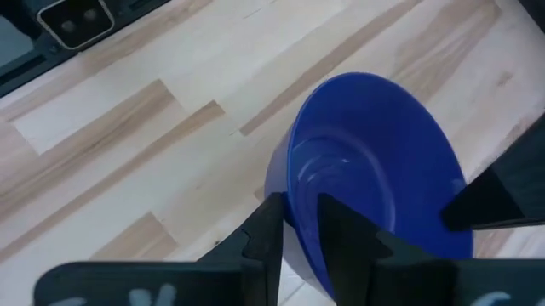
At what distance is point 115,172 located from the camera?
221 millimetres

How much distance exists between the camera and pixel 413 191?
15.5 cm

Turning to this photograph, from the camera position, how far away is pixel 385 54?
0.289 meters

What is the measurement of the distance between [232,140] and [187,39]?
3.96 inches

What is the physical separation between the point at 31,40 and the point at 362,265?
0.291m

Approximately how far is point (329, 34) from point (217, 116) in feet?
0.468

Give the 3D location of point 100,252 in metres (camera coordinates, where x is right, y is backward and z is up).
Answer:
(-0.134, -0.211, -0.075)

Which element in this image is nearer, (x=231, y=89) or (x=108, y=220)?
(x=108, y=220)

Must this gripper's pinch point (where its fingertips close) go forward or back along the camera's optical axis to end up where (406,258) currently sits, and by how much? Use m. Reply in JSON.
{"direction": "back", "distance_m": 0.050}

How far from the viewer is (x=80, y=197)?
214 millimetres

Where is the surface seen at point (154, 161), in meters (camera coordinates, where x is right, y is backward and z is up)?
(-0.099, -0.229, -0.005)

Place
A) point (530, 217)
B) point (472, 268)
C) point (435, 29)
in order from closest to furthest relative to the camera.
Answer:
point (472, 268) → point (530, 217) → point (435, 29)

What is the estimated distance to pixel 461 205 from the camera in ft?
0.472

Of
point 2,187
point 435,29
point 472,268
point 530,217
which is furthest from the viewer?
point 435,29

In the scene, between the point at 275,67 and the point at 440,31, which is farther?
the point at 440,31

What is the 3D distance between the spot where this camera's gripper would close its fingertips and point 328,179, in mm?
45

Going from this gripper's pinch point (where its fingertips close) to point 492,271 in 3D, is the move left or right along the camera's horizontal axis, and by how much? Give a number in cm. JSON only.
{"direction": "right", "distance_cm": 1.8}

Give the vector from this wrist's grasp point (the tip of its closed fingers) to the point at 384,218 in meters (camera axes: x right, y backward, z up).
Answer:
(0.052, -0.046, -0.018)

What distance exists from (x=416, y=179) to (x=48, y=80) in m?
0.280

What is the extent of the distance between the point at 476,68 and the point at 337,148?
0.267m

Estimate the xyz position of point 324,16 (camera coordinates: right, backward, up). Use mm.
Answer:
(52, -280, 141)

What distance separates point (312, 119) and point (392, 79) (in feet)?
0.606

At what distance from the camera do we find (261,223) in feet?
0.256

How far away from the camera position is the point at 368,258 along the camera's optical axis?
0.201ft

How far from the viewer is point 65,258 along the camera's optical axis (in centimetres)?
20.6

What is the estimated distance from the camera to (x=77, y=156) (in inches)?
8.54

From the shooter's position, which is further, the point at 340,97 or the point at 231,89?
the point at 231,89
